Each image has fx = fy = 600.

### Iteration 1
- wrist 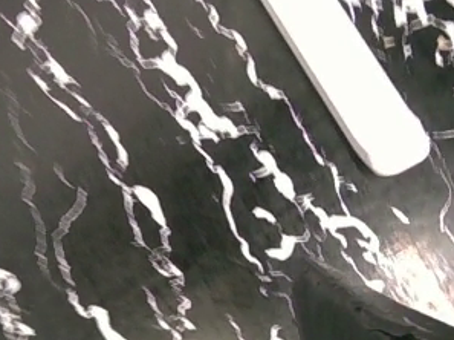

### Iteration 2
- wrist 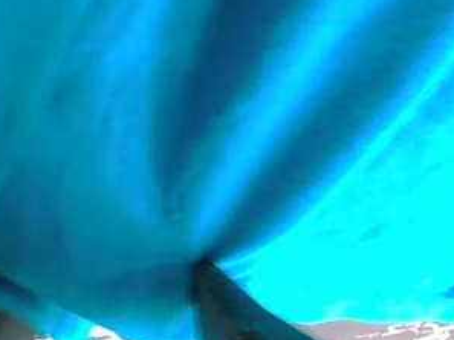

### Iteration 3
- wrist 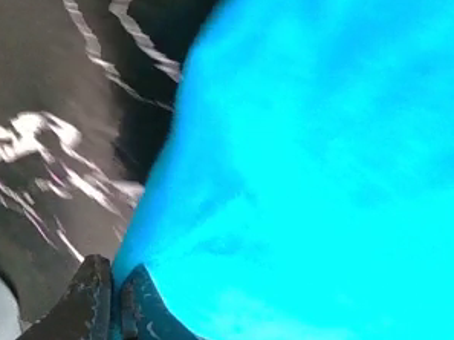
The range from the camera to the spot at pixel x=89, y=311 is 9.9 centimeters.
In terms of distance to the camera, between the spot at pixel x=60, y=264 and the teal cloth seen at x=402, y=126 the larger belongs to the spot at pixel x=60, y=264.
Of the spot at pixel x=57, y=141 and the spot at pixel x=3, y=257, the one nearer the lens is the spot at pixel x=57, y=141.
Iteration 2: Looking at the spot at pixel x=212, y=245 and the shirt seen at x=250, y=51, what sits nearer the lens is the shirt seen at x=250, y=51.
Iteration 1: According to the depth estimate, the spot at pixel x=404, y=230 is 32.7 centimeters from the camera.
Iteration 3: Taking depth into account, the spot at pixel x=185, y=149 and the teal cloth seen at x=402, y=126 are 4.8 centimeters apart.
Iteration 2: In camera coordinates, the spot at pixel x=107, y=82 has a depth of 9.5 centimeters.
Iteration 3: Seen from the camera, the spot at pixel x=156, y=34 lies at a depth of 14.2 centimeters.
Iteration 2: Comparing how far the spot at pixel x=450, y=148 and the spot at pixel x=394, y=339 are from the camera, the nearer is the spot at pixel x=450, y=148.
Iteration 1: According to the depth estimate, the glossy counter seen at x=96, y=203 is 34.4 centimeters from the camera.
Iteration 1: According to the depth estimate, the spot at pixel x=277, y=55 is 34.7 centimeters from the camera.
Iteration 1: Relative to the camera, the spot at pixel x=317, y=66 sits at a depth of 32.4 centimeters.
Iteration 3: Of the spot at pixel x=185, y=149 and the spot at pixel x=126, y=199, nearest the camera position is the spot at pixel x=185, y=149.
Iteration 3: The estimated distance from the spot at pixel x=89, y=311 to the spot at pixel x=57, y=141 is 7.5 centimeters.
